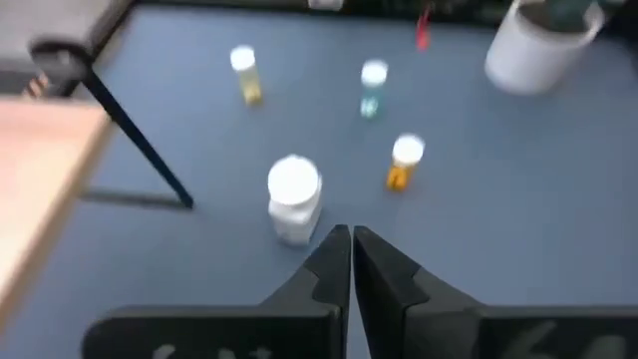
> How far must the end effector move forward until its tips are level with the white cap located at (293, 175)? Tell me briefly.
Estimated 0.142 meters.
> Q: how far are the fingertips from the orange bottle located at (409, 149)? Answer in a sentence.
I estimate 0.200 meters.
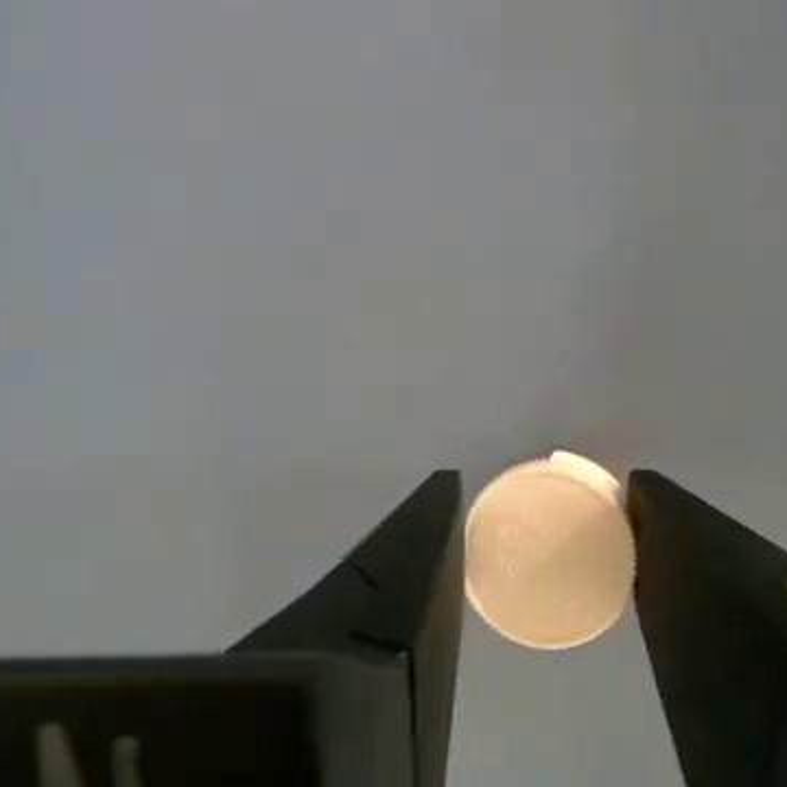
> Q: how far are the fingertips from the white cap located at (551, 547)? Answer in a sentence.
I estimate 0.011 meters.
